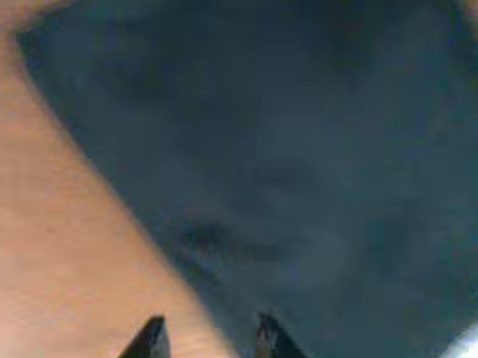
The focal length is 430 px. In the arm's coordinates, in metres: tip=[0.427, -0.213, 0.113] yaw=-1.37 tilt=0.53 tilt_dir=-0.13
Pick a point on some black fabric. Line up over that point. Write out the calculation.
Black fabric: pixel (277, 93)
Where the gripper would land: (167, 261)
Gap right in the picture ≈ 0.057 m
Gap up in the picture ≈ 0.088 m
Picture right, in the arm's axes = (cos(yaw), sin(yaw)) = (cos(-1.37), sin(-1.37)) = (0.199, -0.980)
Picture up, in the arm's axes = (-sin(yaw), cos(yaw)) = (0.980, 0.199)
Move = gap right × picture right + gap up × picture up = 0.057 × (0.199, -0.980) + 0.088 × (0.980, 0.199) = (0.098, -0.038) m
Target = tip + move = (0.427, -0.213) + (0.098, -0.038) = (0.525, -0.251) m
Distance to move = √(0.098² + (-0.038)²) = 0.105 m
Lined up already (within 0.02 m)? 0.105 ≥ 0.02, so no
